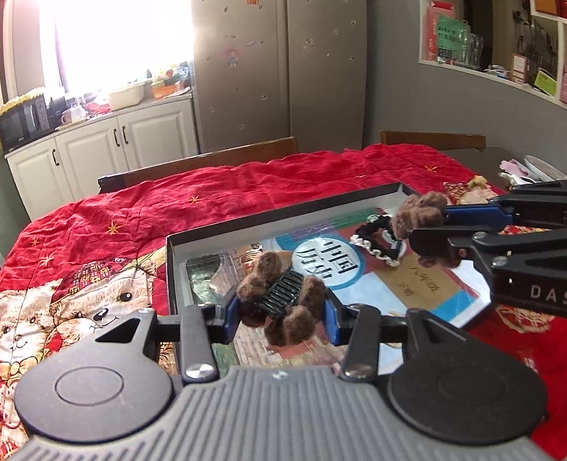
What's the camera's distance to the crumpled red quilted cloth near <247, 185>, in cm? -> Maybe 43.0cm.
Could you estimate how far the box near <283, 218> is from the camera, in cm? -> The box near <283, 218> sits about 31.4cm away.
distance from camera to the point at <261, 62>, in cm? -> Its depth is about 108.3cm.
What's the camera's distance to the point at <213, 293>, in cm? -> I'd say 25.1cm.
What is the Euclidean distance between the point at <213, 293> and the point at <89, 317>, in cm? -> roughly 14.5cm
